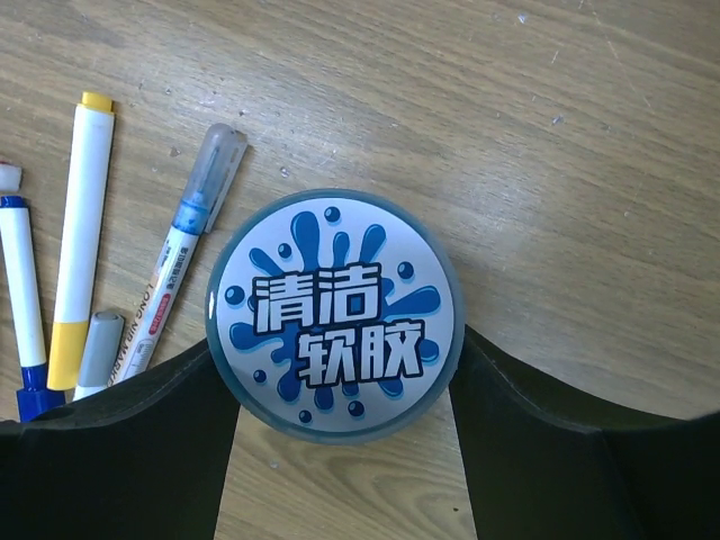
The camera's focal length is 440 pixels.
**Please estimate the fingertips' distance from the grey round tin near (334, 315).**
Approximately 5 cm.

